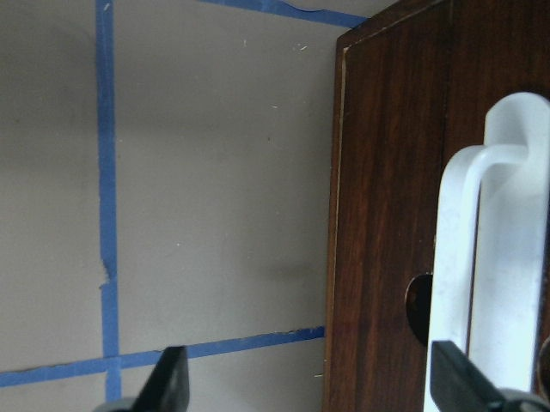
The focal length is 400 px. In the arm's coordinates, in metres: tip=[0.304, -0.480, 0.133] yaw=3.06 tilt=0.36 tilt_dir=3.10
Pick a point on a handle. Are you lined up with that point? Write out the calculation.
Handle: pixel (510, 163)
Going straight down, the gripper lands at: (228, 275)
Gap right in the image: about 0.073 m
Gap up in the image: about 0.074 m
Image right, in the arm's axes = (cos(yaw), sin(yaw)) = (cos(3.06), sin(3.06)) = (-0.997, 0.082)
Image up, in the arm's axes = (-sin(yaw), cos(yaw)) = (-0.082, -0.997)
Move = gap right * image right + gap up * image up = 0.073 * (-0.997, 0.082) + 0.074 * (-0.082, -0.997) = (-0.079, -0.068) m
Target = tip + move = (0.304, -0.480) + (-0.079, -0.068) = (0.225, -0.548) m
Distance to move = sqrt((-0.079)^2 + (-0.068)^2) = 0.104 m
Lined up (within 0.02 m)? 0.104 >= 0.02, so no
